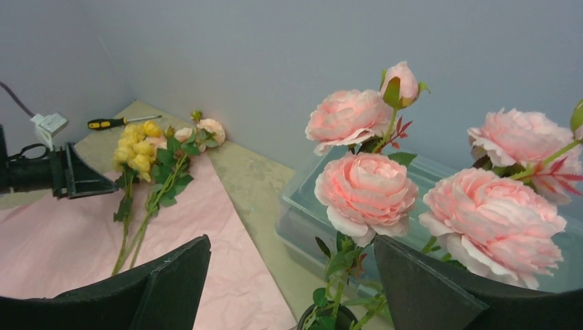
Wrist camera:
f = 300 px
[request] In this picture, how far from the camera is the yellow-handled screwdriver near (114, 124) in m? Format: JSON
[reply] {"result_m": 0.855}
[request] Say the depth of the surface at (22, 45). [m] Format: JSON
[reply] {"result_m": 0.668}
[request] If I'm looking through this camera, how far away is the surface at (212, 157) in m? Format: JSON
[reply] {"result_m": 0.772}
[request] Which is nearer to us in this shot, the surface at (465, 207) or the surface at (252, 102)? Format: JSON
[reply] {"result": "surface at (465, 207)"}
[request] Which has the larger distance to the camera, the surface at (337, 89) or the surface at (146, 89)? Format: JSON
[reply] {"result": "surface at (146, 89)"}
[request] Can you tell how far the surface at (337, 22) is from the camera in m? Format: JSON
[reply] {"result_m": 0.423}
